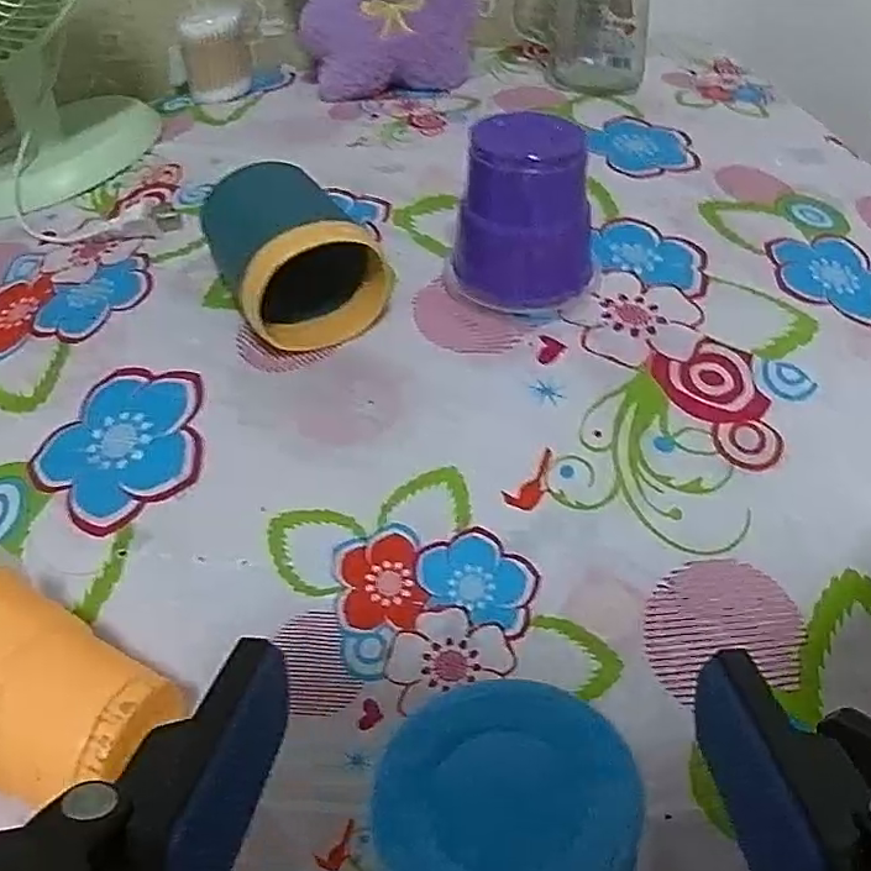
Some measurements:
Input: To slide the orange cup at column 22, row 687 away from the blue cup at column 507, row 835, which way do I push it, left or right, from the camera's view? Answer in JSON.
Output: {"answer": "left"}
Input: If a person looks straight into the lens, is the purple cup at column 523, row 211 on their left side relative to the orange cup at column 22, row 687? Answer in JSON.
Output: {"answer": "yes"}
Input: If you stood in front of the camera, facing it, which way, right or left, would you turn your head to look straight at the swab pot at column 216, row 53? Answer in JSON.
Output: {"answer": "right"}
